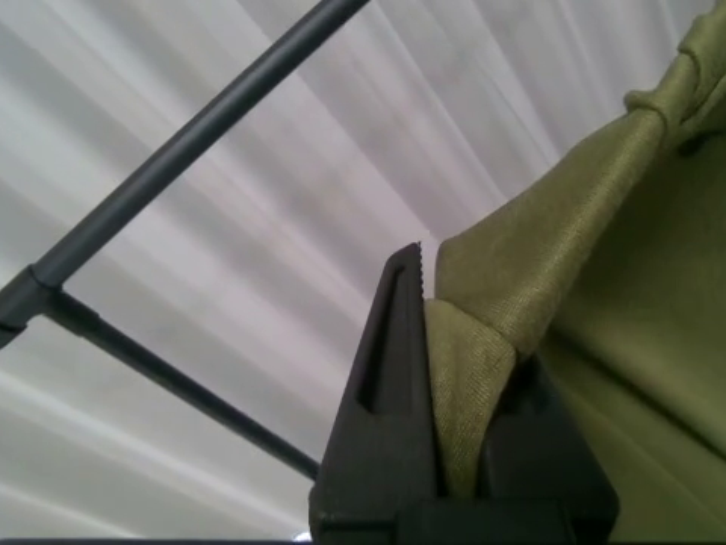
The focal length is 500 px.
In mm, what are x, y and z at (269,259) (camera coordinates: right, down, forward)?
(-205, -29, 1106)

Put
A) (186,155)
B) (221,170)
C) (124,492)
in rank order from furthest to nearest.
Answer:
1. (124,492)
2. (221,170)
3. (186,155)

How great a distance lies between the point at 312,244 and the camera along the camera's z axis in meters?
1.12

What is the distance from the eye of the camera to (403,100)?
41.39 inches

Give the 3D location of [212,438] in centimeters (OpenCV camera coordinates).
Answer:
(-36.7, 40.6, 121.8)

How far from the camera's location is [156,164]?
33.0cm

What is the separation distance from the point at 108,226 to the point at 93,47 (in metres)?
0.62

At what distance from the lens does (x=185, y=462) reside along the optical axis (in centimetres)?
122.6

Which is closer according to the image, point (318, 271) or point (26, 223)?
point (26, 223)

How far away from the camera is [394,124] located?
1.07m

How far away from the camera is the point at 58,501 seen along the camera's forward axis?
1.12m

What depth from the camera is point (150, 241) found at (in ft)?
3.27

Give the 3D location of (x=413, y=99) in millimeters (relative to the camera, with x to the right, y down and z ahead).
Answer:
(112, -377, 1056)

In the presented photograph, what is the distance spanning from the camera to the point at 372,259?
118.2 centimetres

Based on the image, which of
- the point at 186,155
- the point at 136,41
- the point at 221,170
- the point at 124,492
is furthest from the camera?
the point at 124,492

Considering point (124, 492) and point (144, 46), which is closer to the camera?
point (144, 46)

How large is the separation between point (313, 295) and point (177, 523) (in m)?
0.70

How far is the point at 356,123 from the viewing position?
1.04 meters

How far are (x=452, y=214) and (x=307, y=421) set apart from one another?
0.67 meters

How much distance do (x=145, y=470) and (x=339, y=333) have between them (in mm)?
566

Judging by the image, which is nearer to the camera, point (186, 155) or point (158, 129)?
point (186, 155)

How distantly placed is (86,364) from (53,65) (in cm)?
57.4

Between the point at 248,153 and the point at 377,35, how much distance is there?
350mm
